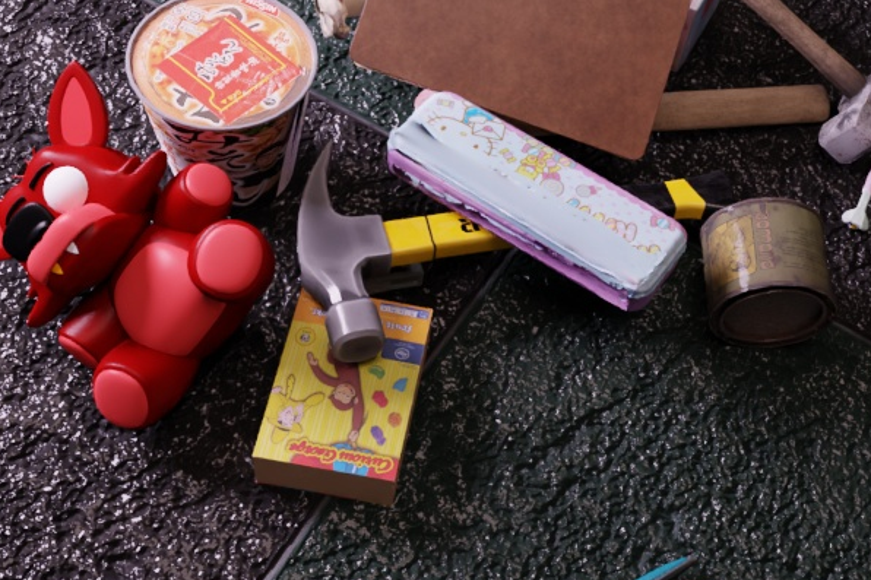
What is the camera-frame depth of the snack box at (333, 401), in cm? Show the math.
Edge pixels: (379, 299), (337, 497)
True span parallel to the image plane ≈ 13.2 cm
Span in the image = √((379 − 337)² + (497 − 299)²) = 202 px
Focal length ≈ 1340 px
Depth = focal length × true span / span in the image = 1340 × 13.2 / 202 = 87.6 cm
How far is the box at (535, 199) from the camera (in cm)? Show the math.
Edge pixels: (403, 120), (667, 276)
True span parallel to the image plane ≈ 21.0 cm
Span in the image = √((667 − 403)² + (276 − 120)²) = 307 px
Depth = focal length × true span / span in the image = 1340 × 21.0 / 307 = 91.7 cm
